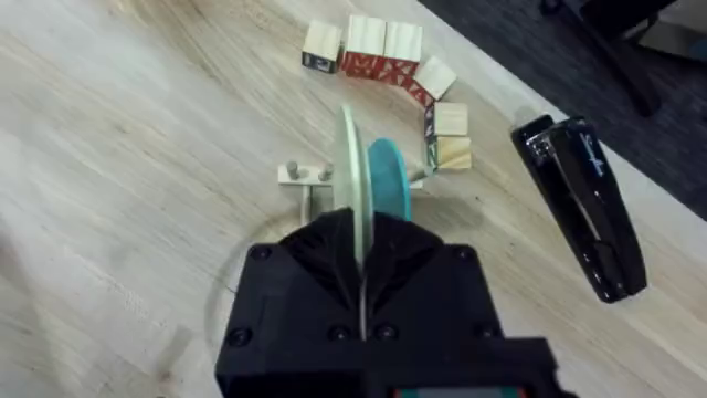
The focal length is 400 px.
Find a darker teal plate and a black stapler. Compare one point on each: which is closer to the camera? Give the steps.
Darker teal plate: at (389, 181), depth ≈ 27.2 cm
Black stapler: at (584, 210), depth ≈ 35.3 cm
Compare the depths: 27.2 < 35.3
Closer: darker teal plate
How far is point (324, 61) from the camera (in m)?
0.347
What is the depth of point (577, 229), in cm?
37.5
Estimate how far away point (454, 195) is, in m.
0.376
